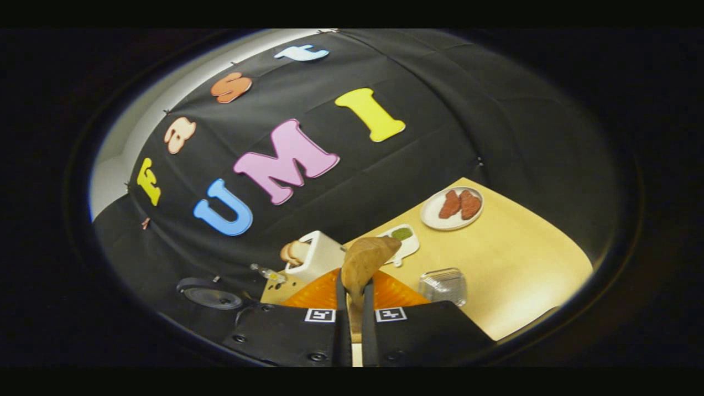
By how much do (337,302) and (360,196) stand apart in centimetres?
61.7

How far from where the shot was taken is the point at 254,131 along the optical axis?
50.0 cm

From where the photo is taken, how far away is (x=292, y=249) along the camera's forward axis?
0.482 metres

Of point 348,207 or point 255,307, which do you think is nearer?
point 255,307

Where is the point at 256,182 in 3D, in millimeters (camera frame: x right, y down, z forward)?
(-393, -82, 603)

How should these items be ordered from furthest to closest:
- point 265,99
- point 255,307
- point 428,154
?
point 428,154 > point 265,99 > point 255,307

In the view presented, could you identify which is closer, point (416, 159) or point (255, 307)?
point (255, 307)

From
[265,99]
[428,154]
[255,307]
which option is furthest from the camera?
[428,154]

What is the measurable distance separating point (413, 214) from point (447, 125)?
485 mm

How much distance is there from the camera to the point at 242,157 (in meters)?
0.541

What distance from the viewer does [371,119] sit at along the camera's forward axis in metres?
0.556

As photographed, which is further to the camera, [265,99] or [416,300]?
[265,99]

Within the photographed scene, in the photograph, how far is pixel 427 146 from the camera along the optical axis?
0.619 meters

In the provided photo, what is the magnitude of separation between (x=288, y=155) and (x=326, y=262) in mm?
453

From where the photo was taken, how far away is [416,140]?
23.87 inches

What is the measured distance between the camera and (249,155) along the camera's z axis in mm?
544

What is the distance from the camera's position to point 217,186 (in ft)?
1.862

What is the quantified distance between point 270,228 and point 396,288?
74.7 centimetres

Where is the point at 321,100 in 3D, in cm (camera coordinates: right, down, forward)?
(-10.8, -40.3, 49.3)

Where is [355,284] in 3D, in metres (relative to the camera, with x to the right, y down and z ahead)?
(0.003, 0.067, 0.101)

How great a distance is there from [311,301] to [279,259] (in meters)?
0.856

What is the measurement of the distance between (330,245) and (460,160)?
72.8 centimetres

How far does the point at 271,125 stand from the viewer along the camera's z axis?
50.5cm
